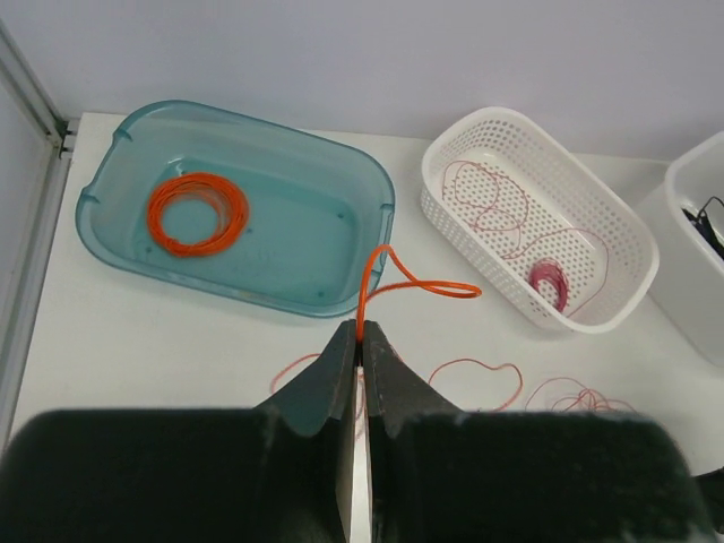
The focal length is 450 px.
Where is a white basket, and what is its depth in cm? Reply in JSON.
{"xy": [511, 198], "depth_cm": 73.3}
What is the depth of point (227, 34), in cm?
54.7
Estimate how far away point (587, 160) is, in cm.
81.1
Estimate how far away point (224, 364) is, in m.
0.553
